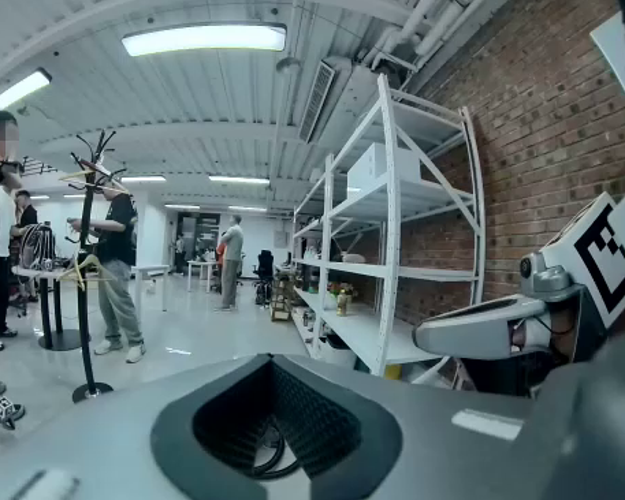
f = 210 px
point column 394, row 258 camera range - 84 cm
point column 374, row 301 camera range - 202 cm
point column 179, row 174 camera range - 405 cm
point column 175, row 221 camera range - 476 cm
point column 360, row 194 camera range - 120 cm
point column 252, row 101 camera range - 215 cm
